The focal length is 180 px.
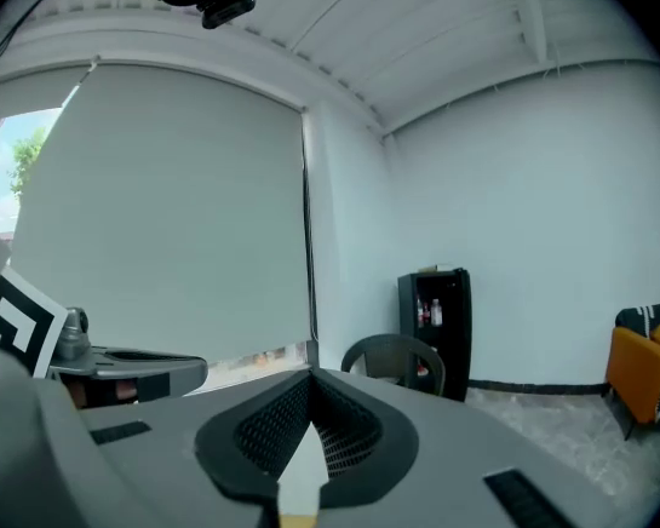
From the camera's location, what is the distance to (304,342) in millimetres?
1275

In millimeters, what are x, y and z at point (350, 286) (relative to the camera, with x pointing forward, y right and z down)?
(1175, 134, 144)

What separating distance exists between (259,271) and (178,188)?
65.9 centimetres

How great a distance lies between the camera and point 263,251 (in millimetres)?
1076

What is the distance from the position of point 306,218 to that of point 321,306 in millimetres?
655

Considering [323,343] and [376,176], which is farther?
[376,176]

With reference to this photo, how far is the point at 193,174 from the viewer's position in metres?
0.815

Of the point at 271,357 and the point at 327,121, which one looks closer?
the point at 271,357

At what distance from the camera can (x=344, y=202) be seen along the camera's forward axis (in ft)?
4.176

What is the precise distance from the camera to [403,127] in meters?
1.930

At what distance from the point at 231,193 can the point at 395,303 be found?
1.520 metres

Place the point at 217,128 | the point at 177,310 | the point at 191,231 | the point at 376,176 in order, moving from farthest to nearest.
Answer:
the point at 376,176 → the point at 217,128 → the point at 191,231 → the point at 177,310

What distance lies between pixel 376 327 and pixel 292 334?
62.4 cm

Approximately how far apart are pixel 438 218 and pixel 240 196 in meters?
1.750

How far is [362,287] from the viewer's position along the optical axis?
49.84 inches

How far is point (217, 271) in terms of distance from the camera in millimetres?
861

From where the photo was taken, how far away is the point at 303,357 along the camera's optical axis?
1.283 metres

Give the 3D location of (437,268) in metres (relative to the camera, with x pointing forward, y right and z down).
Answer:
(1.219, 0.765, 0.020)

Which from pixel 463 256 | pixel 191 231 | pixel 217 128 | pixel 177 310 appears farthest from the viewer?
pixel 463 256

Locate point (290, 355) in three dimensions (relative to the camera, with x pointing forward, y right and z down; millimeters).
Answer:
(1220, -286, 671)

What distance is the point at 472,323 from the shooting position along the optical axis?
4.591ft

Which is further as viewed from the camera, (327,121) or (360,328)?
(327,121)

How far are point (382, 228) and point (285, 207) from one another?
2.802 feet
